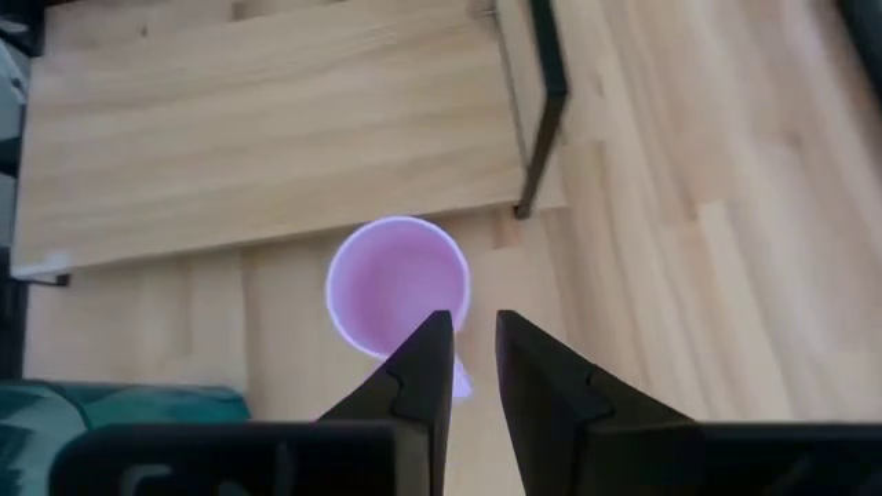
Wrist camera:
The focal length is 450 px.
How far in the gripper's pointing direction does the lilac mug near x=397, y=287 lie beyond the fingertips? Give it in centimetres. The lilac mug near x=397, y=287: 22.6 centimetres.
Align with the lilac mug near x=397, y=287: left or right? Left.
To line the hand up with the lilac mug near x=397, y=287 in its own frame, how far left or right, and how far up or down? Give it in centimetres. The gripper should go 4.2 centimetres left and 9.6 centimetres down.
